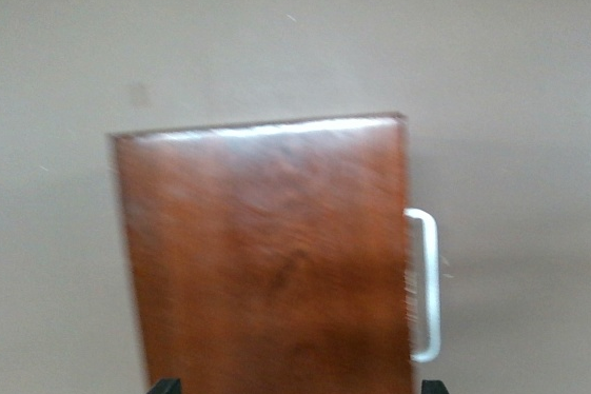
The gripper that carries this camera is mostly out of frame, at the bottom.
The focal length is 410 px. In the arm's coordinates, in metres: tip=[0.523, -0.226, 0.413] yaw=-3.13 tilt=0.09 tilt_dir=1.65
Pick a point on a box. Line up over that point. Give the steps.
Box: pixel (267, 295)
Where the gripper would land: (314, 264)
Gap right in the image ≈ -0.044 m
Gap up in the image ≈ -0.027 m
Image right, in the arm's axes = (cos(yaw), sin(yaw)) = (cos(-3.13), sin(-3.13)) = (-1.000, -0.012)
Image up, in the arm's axes = (-sin(yaw), cos(yaw)) = (0.012, -1.000)
Move = gap right · image right + gap up · image up = -0.044 · (-1.000, -0.012) + (-0.027) · (0.012, -1.000) = (0.044, 0.028) m
New position = tip + move = (0.523, -0.226) + (0.044, 0.028) = (0.567, -0.198) m
Length of the move = √(0.044² + 0.028²) = 0.052 m
Lined up before the move (within 0.02 m)? 0.052 ≥ 0.02, so no
